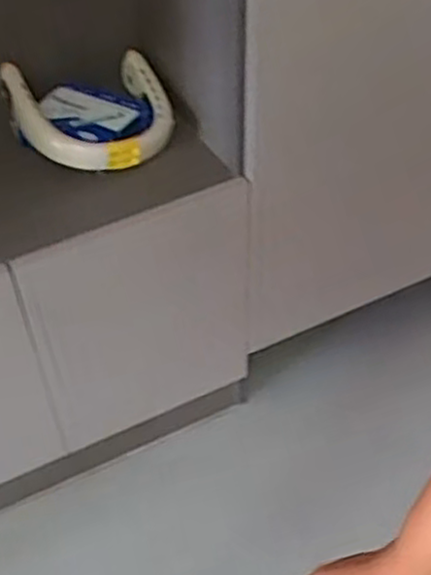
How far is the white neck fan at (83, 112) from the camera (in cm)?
93.9
